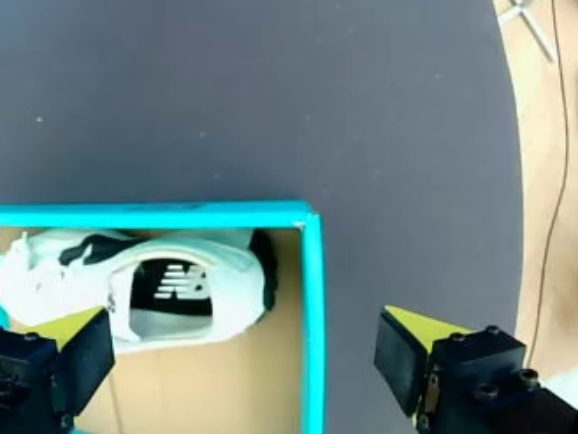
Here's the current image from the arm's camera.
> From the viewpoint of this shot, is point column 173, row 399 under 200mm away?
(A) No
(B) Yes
(A) No
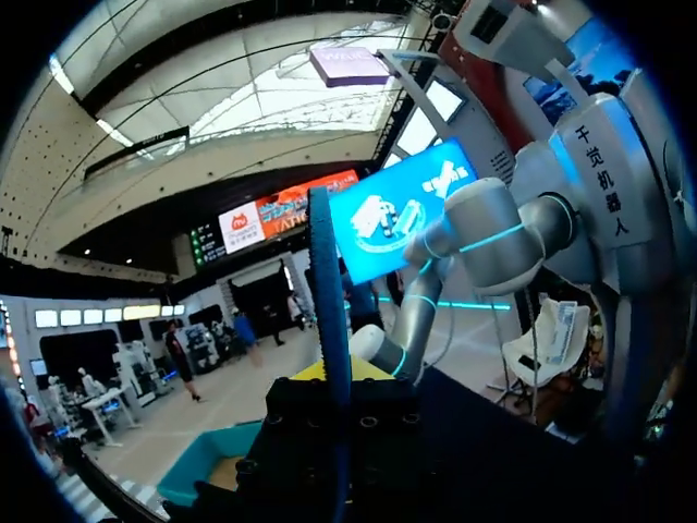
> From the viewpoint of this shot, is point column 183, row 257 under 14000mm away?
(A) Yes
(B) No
(A) Yes
